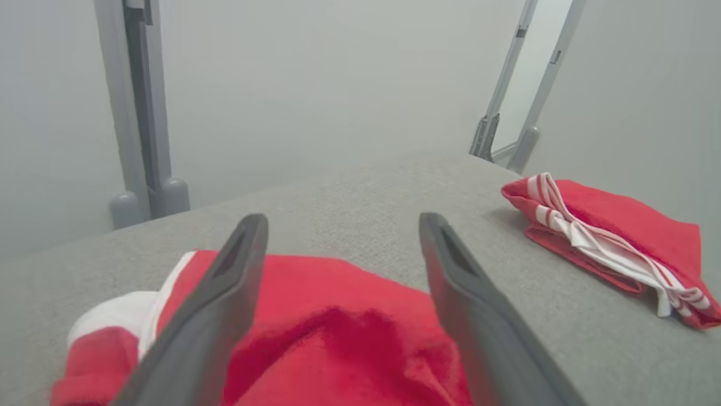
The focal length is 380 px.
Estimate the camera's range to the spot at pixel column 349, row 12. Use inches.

Approximately 26.1 inches.

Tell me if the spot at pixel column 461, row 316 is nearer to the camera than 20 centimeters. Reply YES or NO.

YES.

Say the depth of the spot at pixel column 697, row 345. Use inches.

Approximately 11.1 inches.

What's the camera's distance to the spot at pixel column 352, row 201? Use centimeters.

Approximately 39.7 centimeters.

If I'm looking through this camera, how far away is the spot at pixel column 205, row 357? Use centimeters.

Approximately 6.7 centimeters.

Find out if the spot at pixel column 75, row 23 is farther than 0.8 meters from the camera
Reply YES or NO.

NO.

